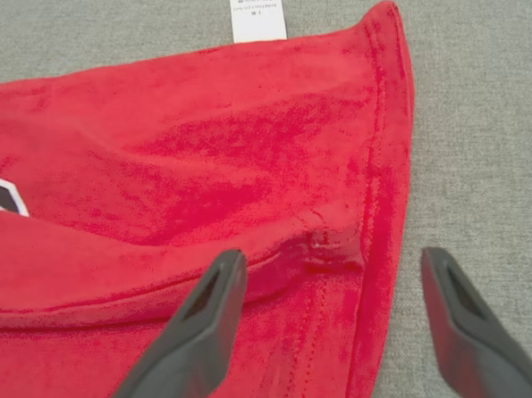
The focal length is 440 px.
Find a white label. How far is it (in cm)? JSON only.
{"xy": [255, 7], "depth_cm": 22.3}
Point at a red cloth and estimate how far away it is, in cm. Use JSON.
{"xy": [147, 163], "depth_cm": 16.8}
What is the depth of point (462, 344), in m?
0.08
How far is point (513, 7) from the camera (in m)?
0.24
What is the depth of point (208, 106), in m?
0.20
